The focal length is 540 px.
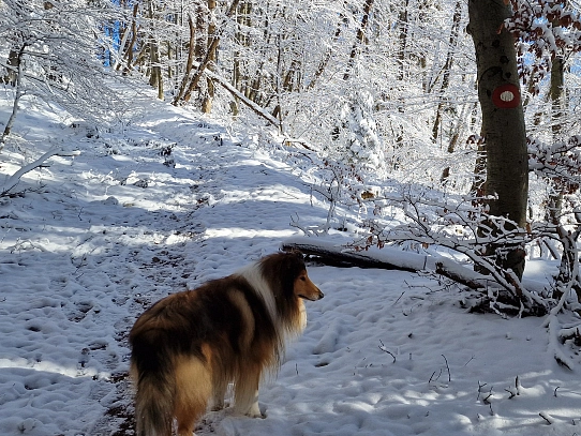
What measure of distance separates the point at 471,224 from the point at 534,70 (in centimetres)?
142

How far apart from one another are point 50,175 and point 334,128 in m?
7.74

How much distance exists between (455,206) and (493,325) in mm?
1036

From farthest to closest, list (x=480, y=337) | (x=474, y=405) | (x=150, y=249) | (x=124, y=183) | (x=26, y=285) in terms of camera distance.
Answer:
(x=124, y=183)
(x=150, y=249)
(x=26, y=285)
(x=480, y=337)
(x=474, y=405)

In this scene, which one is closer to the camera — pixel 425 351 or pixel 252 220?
pixel 425 351

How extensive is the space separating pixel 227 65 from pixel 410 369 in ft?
77.2

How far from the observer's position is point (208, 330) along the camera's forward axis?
359 cm

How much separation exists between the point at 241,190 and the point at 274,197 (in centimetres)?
82

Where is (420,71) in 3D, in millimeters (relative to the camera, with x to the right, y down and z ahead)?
(3955, -4450, 15748)

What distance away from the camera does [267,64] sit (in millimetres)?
21688

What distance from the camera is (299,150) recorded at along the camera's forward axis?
15.1 metres

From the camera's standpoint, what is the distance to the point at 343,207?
9526mm

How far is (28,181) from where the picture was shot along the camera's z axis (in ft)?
29.8

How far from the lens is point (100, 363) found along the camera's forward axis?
4.75 meters

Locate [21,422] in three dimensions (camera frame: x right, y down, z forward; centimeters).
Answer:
(-164, 125, 387)

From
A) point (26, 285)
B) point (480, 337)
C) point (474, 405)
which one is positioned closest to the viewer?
point (474, 405)

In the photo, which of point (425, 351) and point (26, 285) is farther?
point (26, 285)

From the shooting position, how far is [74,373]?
4572 mm

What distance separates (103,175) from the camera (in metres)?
10.7

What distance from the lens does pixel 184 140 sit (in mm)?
14906

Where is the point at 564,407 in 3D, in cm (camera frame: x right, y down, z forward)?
(175, 121, 340)

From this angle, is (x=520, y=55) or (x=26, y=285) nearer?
(x=520, y=55)

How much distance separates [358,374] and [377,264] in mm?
2316
